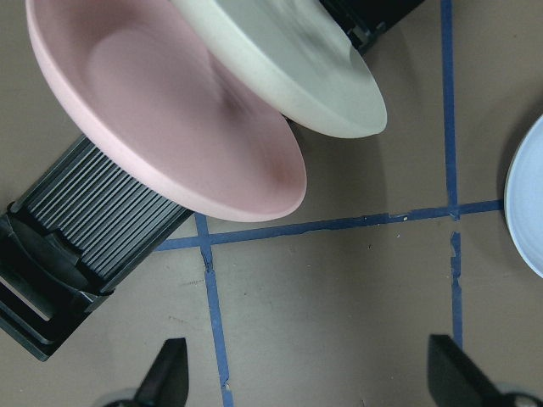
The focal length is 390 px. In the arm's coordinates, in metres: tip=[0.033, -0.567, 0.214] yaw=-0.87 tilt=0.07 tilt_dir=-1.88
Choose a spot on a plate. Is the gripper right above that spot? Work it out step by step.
Plate: pixel (129, 69)
Where the gripper would land: (278, 228)
Error right in the picture ≈ -0.094 m
Error up in the picture ≈ 0.125 m
Picture right, in the arm's axes = (cos(yaw), sin(yaw)) = (cos(-0.87), sin(-0.87)) = (0.645, -0.764)
Picture up, in the arm's axes = (-sin(yaw), cos(yaw)) = (0.764, 0.645)
Move = error right × picture right + error up × picture up = -0.094 × (0.645, -0.764) + 0.125 × (0.764, 0.645) = (0.035, 0.152) m
Goal = tip + move = (0.033, -0.567) + (0.035, 0.152) = (0.068, -0.415) m
Length of the move = √(0.035² + 0.152²) = 0.156 m
Lined up (within 0.02 m)? 0.156 ≥ 0.02, so no
